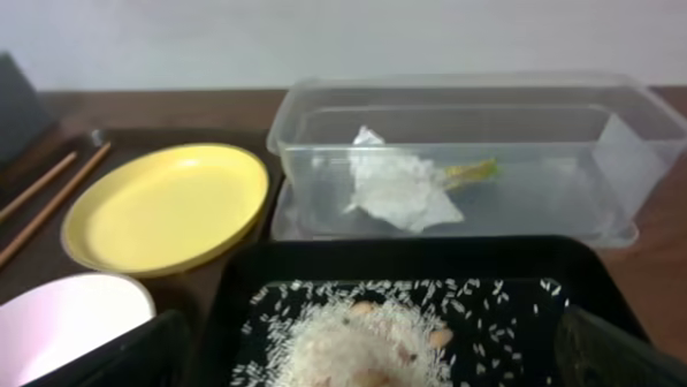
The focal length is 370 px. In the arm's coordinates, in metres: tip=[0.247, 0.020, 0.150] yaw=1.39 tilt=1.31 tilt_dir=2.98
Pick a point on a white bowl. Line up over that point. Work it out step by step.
White bowl: at (88, 306)
Spot straight below the gripper: below the picture
Offset right in the picture ≈ -0.200 m
Offset up in the picture ≈ 0.101 m
Picture right, in the arm's axes = (cos(yaw), sin(yaw)) = (cos(1.39), sin(1.39)) = (0.180, 0.984)
Picture up, in the arm's axes = (-sin(yaw), cos(yaw)) = (-0.984, 0.180)
Move = offset right × picture right + offset up × picture up = -0.200 × (0.180, 0.984) + 0.101 × (-0.984, 0.180) = (-0.135, -0.179) m
Target = tip + move = (0.247, 0.020) + (-0.135, -0.179) = (0.112, -0.159) m
Length of the move = √((-0.135)² + (-0.179)²) = 0.224 m
Lined up before the move (within 0.02 m)? 0.224 ≥ 0.02, so no
